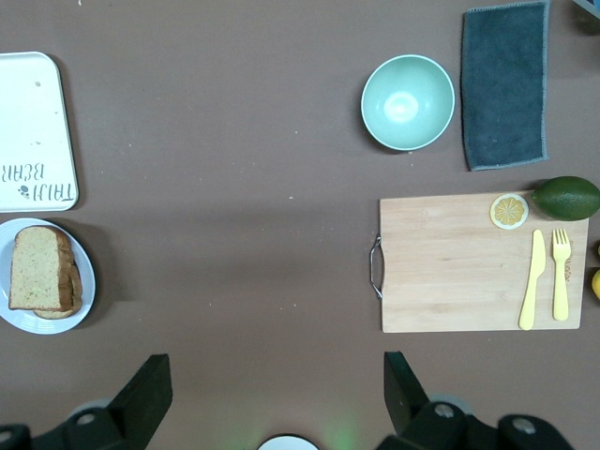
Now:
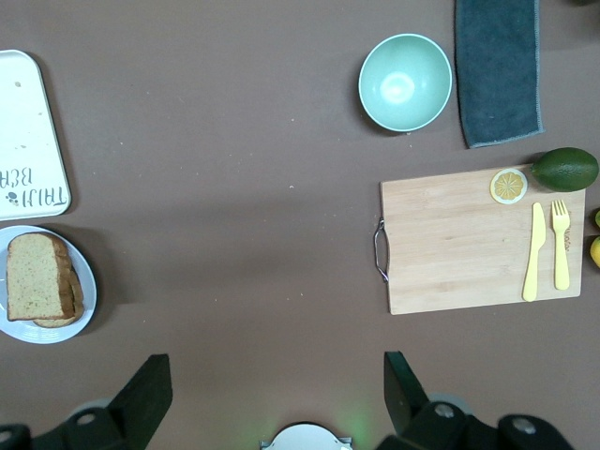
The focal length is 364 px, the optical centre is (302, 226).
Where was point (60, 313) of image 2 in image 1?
[58, 305]
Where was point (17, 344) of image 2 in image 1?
[15, 332]
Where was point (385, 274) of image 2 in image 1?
[379, 291]
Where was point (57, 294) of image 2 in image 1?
[56, 287]
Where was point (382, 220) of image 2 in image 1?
[378, 237]
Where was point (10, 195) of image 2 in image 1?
[22, 188]
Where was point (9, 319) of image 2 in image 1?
[10, 307]
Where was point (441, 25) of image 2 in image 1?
[447, 48]
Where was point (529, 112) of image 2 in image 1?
[533, 139]
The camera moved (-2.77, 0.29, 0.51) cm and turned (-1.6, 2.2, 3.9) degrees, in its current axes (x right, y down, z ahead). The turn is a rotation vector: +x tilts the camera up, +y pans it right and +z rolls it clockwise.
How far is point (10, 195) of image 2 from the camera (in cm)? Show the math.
In image 1: (22, 188)
Lens distortion: small
Corrected for the turn = (22, 188) rotated by (1.6, -2.2, -3.9) degrees = (-4, 197)
Shift in x = -4 − 10 = -14 px
Pixels from centre = -4 − 302 = -306 px
Depth = (focal length × move right − pixels from centre × move ahead) / shift = (364 × (-2.77) − (-306) × 0.51) / (-14) = (-1008.28 − (-156.06)) / (-14) = -852.22 / (-14) = 60.9 cm
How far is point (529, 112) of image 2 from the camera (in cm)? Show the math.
In image 1: (533, 139)
Lens distortion: small
Corrected for the turn = (533, 139) rotated by (1.6, -2.2, -3.9) degrees = (509, 115)
Shift in x = 509 − 529 = -20 px
Pixels from centre = 509 − 302 = 207 px
Depth = (focal length × move right − pixels from centre × move ahead) / shift = (364 × (-2.77) − 207 × 0.51) / (-20) = (-1008.28 − 105.57) / (-20) = -1113.85 / (-20) = 55.7 cm
